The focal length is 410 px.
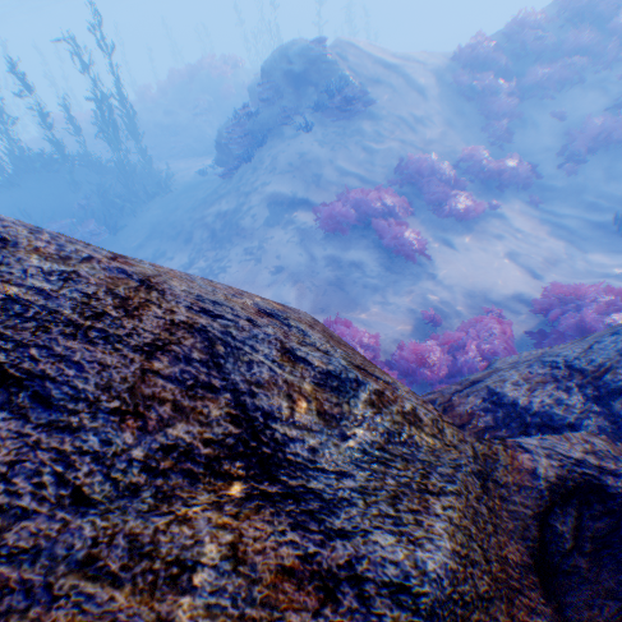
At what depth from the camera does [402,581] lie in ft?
3.38

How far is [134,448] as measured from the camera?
1.08 m

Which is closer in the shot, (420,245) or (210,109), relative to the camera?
(420,245)

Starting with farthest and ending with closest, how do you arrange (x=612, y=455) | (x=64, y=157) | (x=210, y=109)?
(x=210, y=109) → (x=64, y=157) → (x=612, y=455)

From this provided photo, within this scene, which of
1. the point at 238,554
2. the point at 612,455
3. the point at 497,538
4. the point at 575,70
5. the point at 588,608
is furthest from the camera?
the point at 575,70

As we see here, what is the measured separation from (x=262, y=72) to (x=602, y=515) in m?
16.9

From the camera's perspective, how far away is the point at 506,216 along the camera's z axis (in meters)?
12.1

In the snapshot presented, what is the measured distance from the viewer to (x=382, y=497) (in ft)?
4.10

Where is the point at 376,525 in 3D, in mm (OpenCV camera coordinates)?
(171, 584, 1136)

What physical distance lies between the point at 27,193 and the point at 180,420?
1967 cm

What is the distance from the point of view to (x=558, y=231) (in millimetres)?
12136

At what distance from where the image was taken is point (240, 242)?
476 inches

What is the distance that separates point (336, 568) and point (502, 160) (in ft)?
45.7

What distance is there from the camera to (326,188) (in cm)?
1251

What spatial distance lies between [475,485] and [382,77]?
15.9 metres

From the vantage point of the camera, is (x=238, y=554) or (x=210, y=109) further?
(x=210, y=109)

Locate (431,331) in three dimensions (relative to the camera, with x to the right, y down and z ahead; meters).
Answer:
(2.28, 0.40, 8.21)

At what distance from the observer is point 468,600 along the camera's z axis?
1176 mm

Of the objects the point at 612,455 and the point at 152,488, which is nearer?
the point at 152,488

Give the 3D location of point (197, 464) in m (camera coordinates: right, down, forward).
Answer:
(-0.33, 0.44, 1.14)

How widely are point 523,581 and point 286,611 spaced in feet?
3.78

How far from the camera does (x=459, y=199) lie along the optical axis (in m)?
11.3

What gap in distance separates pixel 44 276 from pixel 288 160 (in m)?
12.8
